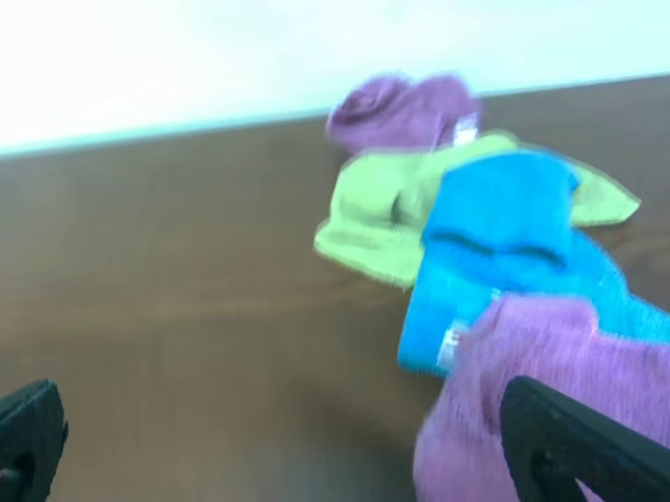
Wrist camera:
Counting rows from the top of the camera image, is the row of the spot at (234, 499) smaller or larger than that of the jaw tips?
Larger.

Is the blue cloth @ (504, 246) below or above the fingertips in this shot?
Above.

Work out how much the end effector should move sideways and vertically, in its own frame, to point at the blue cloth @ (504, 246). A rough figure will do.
16 centimeters right and 6 centimeters down.

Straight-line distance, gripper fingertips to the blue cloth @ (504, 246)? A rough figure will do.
27 centimeters.

